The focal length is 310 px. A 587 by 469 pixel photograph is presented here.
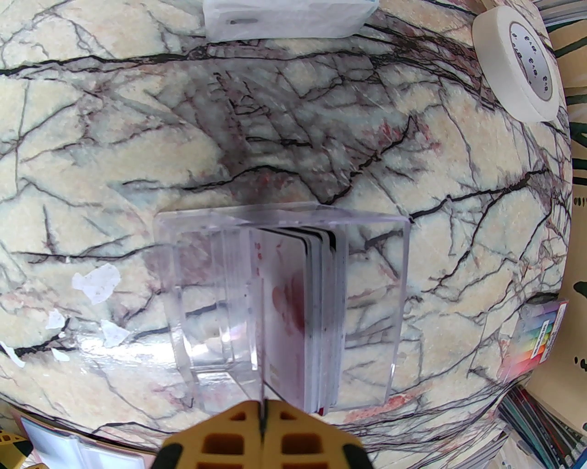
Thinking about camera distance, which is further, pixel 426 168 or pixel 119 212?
pixel 426 168

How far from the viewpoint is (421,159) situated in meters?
0.184

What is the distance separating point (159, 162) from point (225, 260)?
0.068 m

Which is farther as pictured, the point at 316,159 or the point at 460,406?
the point at 460,406

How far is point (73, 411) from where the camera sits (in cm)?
18.3

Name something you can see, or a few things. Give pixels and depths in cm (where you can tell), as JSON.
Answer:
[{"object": "red card", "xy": [287, 321]}, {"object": "clear stand", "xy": [399, 293]}, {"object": "credit cards", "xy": [320, 312], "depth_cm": 11.4}]

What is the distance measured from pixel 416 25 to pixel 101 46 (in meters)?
0.223

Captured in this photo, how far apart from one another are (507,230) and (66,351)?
374 millimetres

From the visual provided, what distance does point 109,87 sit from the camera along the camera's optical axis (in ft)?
0.490

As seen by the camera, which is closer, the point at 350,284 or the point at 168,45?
the point at 168,45

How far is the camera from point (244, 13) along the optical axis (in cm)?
12.0

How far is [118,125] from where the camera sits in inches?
6.10

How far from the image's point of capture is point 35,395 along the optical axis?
176 millimetres

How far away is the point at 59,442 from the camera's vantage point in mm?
178

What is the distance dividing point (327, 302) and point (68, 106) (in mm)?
183

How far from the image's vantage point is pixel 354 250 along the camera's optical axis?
0.188 meters

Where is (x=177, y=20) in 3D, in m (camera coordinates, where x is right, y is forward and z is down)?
(-0.054, 0.147, -0.134)

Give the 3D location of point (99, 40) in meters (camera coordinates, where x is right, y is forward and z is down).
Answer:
(-0.105, 0.141, -0.125)
